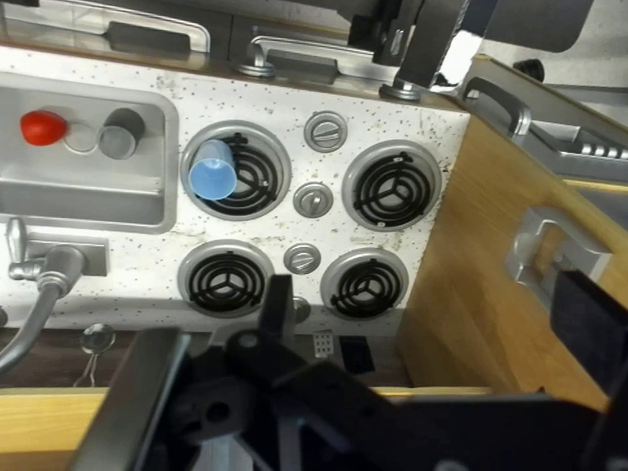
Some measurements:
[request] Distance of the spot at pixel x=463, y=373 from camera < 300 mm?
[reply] no
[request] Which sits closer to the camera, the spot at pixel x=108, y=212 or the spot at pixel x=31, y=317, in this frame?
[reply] the spot at pixel x=31, y=317
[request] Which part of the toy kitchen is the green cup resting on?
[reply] The cup is blue; it's on a burner.
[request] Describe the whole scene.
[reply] A toy kitchen with a speckled white countertop is seen from above, with a grey sink and faucet on the left and four black coil burners around a column of knobs. A red rounded object and a grey cup are in the sink, and a blue cup sits on one burner. Wooden panels and dark robot parts surround the counter.
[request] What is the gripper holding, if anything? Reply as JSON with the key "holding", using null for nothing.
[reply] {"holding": null}
